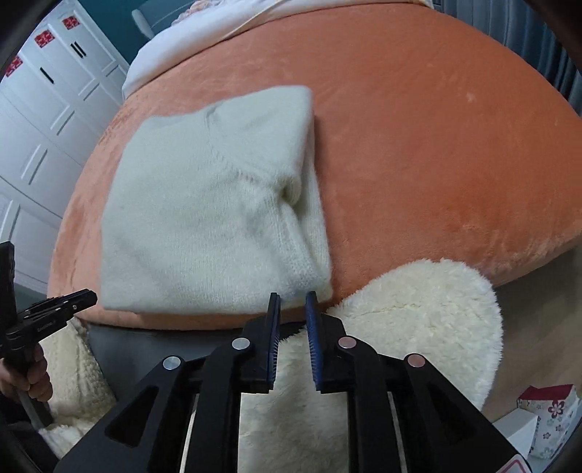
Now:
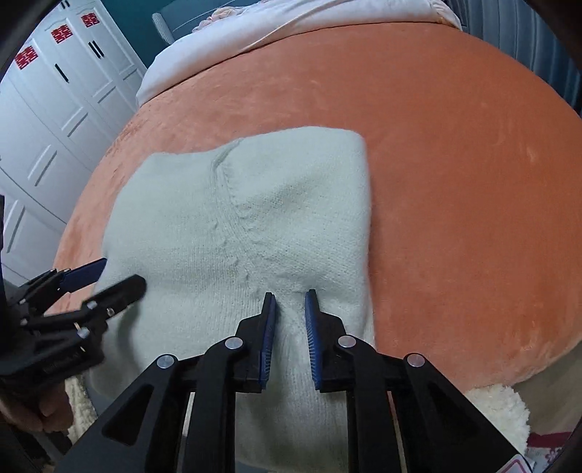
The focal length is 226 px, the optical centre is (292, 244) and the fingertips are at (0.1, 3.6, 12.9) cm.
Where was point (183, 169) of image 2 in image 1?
[178, 124]
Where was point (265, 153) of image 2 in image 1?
[243, 107]
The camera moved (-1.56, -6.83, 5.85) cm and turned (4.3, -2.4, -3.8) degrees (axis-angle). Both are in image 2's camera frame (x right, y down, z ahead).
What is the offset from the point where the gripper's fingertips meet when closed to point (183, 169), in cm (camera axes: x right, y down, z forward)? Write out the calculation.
Same point in image 1: (178, 124)
Lens distortion: too large to triangulate
Estimated depth ≈ 16.5 cm
Right of the camera ≈ -9.0 cm
Down from the camera ≈ -6.3 cm
Offset = (right, down, depth) − fingertips = (-9.0, -6.3, 16.5) − (0.1, 3.6, 12.9) = (-9.1, -9.9, 3.6) cm
Is that point where the fingertips would close? no
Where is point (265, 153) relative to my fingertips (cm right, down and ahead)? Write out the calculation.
Same point in image 1: (243, 107)
Lens distortion: too large to triangulate
Estimated depth ≈ 14.6 cm
Right of the camera ≈ -1.8 cm
Down from the camera ≈ -6.3 cm
Offset = (right, down, depth) − fingertips = (-1.8, -6.3, 14.6) − (0.1, 3.6, 12.9) = (-1.9, -9.9, 1.7) cm
Is that point where the fingertips would close? no
